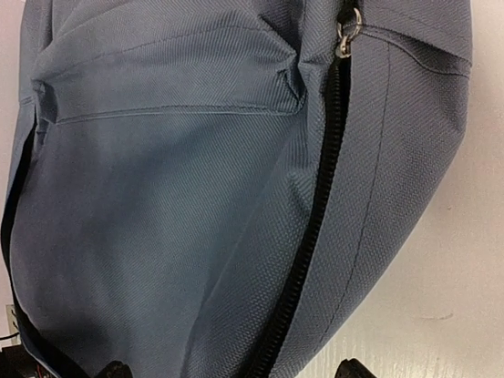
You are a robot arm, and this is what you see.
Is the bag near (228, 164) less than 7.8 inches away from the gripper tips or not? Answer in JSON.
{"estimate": true}
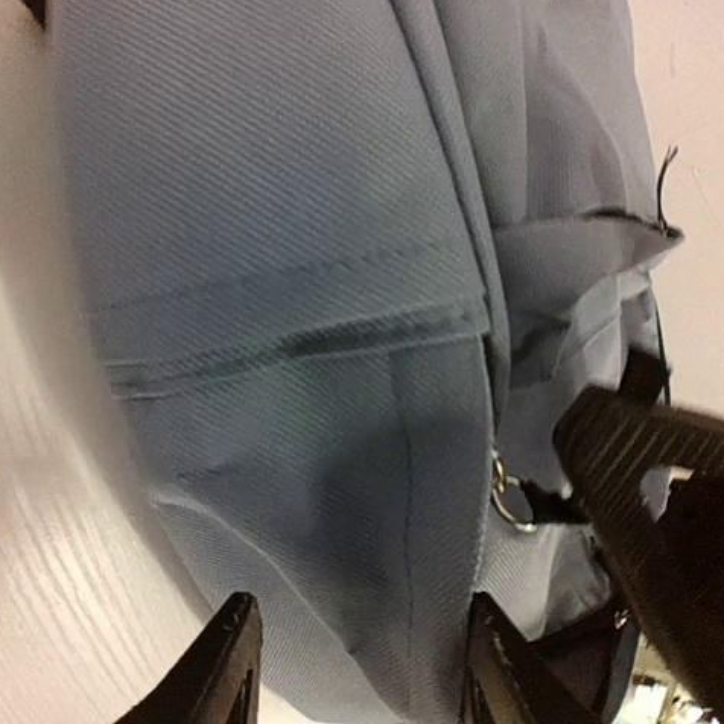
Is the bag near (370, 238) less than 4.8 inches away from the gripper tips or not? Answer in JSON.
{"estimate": true}
